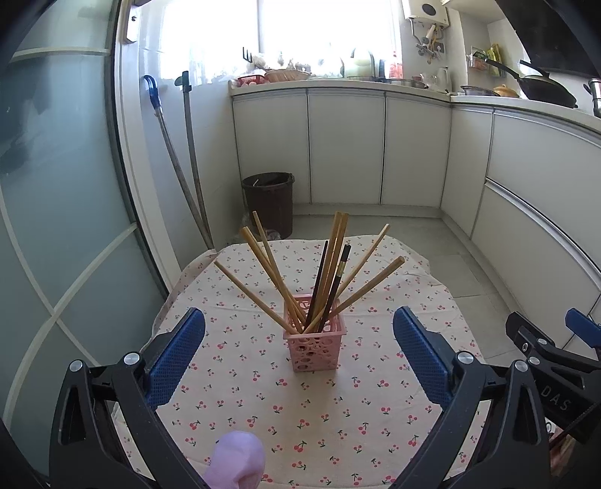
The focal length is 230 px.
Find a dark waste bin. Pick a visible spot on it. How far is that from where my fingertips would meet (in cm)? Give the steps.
Where the fingertips would meet: at (300, 306), depth ≈ 13.1 cm
Dark waste bin: at (268, 192), depth ≈ 100.7 cm
Ahead = object depth - fingertip depth = 100.7 - 13.1 = 87.6 cm
Right of the fingertips ≈ -14.6 cm
Down from the fingertips ≈ -26.9 cm
Distance = √(ahead² + right² + down²) = √(87.6² + (-14.6)² + (-26.9)²) = 92.8 cm
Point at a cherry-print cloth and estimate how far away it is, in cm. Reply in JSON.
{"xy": [351, 425], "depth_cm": 23.6}
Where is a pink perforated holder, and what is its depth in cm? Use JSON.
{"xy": [314, 350], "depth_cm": 28.2}
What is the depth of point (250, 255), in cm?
59.6
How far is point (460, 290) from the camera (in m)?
0.771
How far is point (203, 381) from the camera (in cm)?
29.7
